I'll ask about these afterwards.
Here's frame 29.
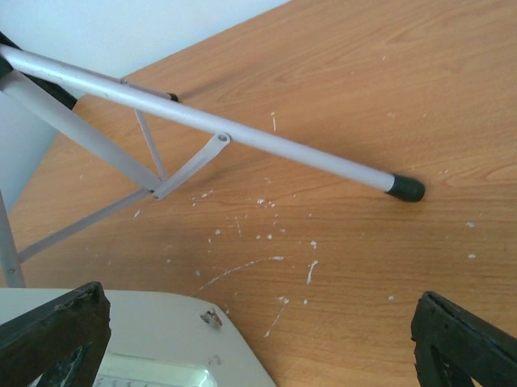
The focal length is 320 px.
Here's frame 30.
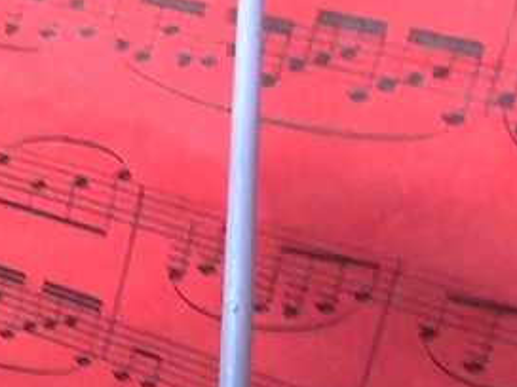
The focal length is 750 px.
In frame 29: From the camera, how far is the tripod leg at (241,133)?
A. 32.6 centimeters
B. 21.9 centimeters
B

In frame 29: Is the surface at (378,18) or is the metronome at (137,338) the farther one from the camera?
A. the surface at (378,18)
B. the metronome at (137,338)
A

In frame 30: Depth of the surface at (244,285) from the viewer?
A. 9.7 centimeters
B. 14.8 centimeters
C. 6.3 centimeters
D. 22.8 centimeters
A

